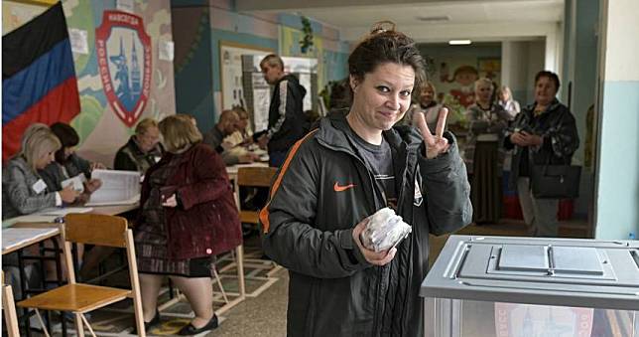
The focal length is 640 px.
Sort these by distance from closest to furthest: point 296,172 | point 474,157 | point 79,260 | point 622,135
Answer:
point 296,172 → point 622,135 → point 79,260 → point 474,157

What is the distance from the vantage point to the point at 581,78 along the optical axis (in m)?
5.57

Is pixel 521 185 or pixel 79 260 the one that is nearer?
pixel 79 260

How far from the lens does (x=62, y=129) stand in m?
4.28

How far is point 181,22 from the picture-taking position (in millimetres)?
7113

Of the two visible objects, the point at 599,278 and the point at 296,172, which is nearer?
the point at 599,278

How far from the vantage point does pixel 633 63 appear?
10.3 feet

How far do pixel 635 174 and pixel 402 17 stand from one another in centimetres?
736

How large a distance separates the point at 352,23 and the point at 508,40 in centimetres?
330

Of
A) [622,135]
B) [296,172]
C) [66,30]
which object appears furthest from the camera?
[66,30]

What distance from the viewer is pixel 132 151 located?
4.77 meters

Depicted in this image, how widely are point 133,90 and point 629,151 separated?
163 inches

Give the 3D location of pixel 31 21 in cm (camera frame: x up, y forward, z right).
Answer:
(102, 444, -201)

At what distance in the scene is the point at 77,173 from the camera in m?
4.38

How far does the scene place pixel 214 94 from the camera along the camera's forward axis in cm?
718

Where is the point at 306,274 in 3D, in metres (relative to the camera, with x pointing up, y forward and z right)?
(-0.25, 1.51, -0.03)

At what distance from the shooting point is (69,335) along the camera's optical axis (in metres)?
3.61

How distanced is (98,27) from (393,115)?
435cm

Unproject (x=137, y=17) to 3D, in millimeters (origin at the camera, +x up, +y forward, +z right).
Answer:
(1369, 5785, -1652)

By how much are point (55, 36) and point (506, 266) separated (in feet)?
14.0

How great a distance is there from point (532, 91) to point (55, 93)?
34.7ft

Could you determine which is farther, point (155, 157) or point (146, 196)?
point (155, 157)

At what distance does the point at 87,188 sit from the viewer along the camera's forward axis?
405cm
